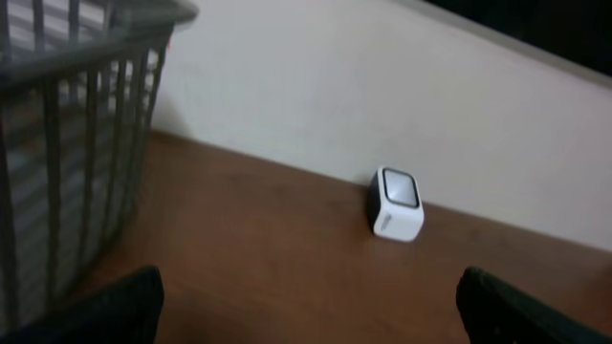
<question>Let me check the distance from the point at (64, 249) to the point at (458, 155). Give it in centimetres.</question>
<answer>67.6</answer>
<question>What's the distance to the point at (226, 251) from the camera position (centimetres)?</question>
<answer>42.5</answer>
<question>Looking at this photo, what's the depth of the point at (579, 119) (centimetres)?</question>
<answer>63.3</answer>
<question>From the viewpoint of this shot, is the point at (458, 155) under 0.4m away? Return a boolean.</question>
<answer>false</answer>
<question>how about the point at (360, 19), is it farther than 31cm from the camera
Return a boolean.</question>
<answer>true</answer>
